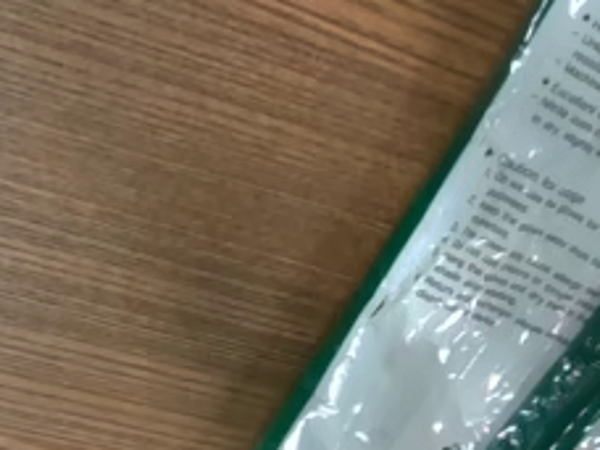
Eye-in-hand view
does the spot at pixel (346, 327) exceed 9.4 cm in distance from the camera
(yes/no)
Yes.
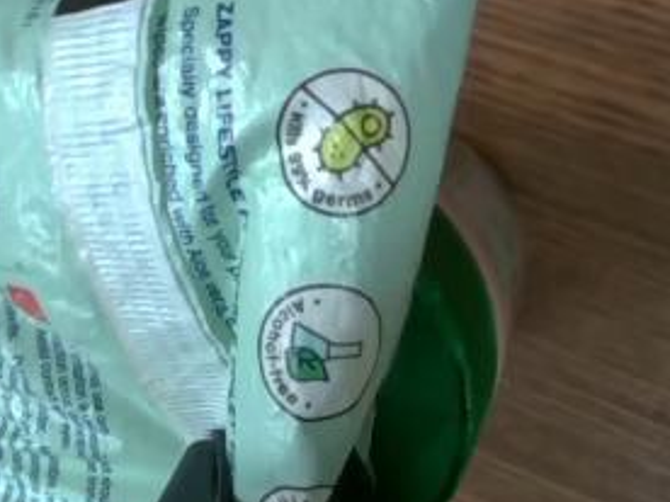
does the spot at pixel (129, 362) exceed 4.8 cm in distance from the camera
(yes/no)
Yes.
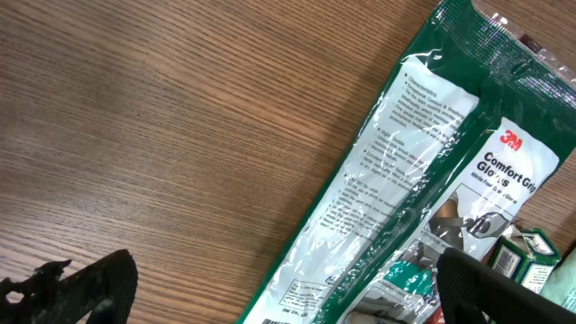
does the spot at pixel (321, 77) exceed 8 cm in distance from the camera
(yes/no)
Yes.
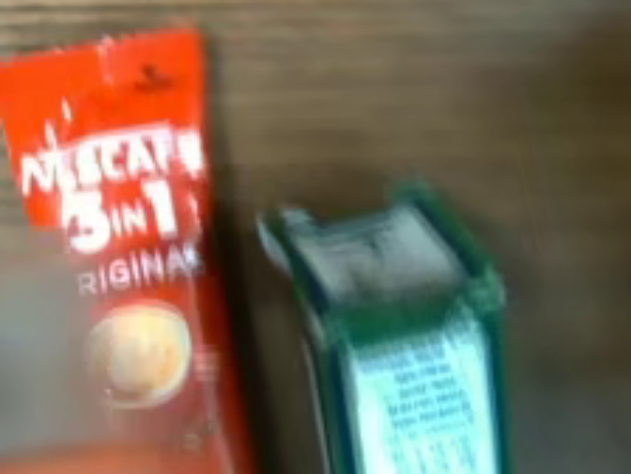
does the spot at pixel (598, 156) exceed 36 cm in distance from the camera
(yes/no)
No.
